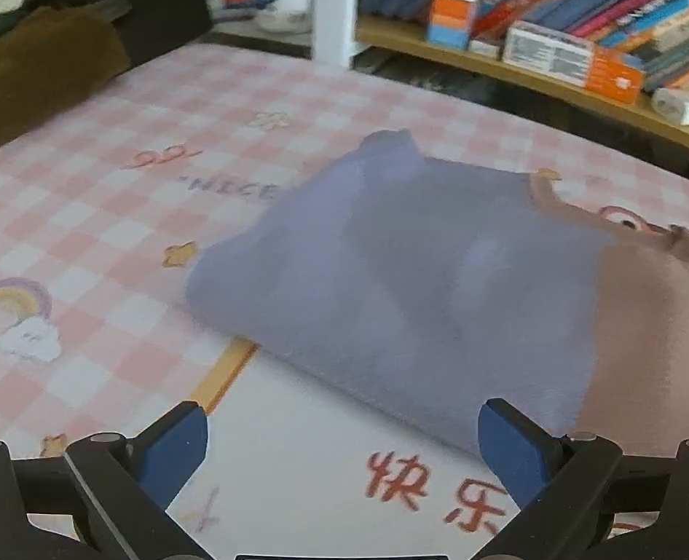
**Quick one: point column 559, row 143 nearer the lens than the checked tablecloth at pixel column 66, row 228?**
Nope.

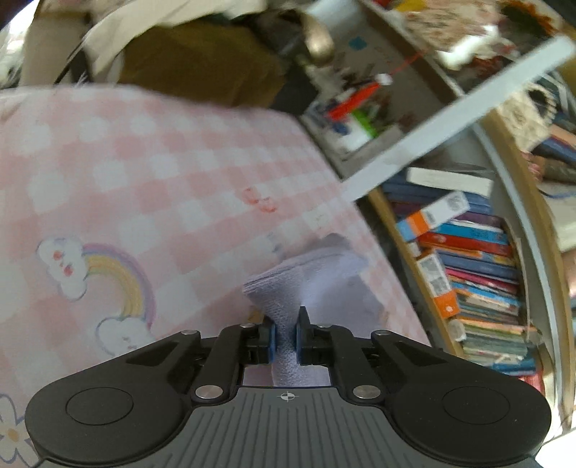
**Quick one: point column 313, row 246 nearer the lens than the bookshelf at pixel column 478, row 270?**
Yep.

